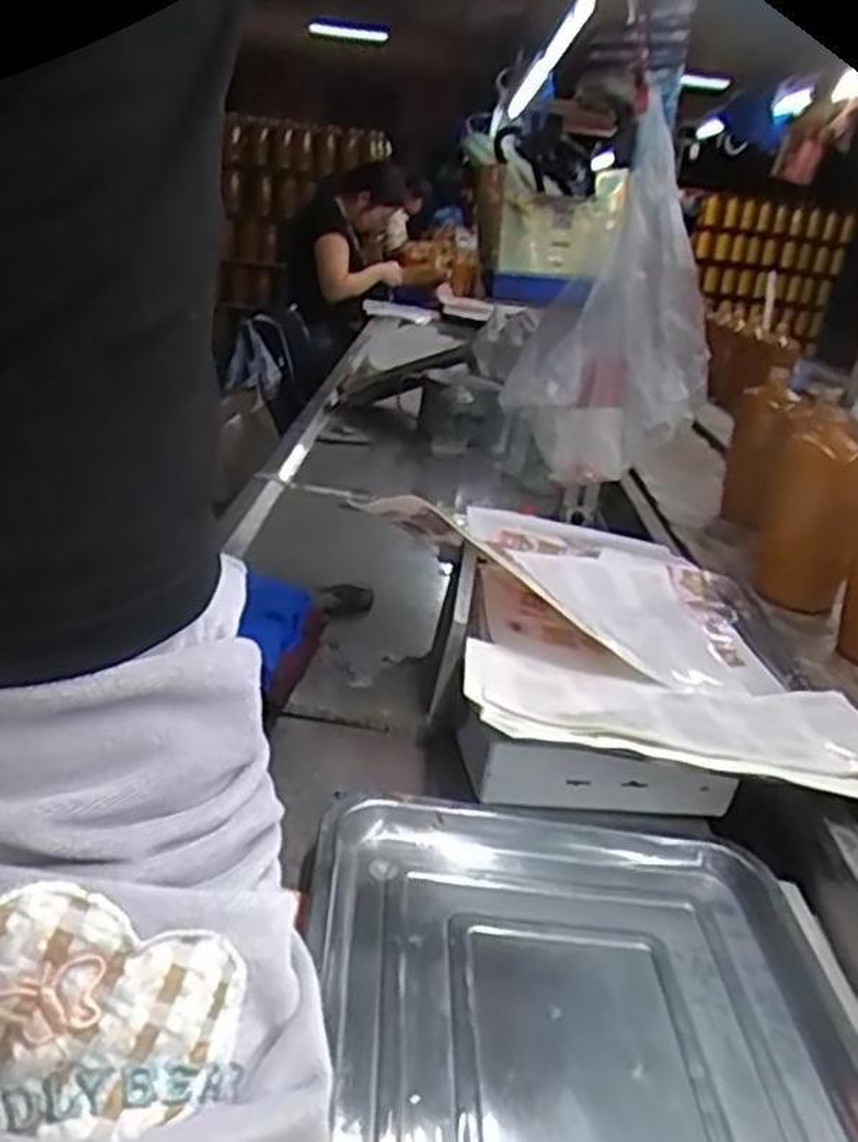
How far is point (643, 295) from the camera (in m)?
0.861
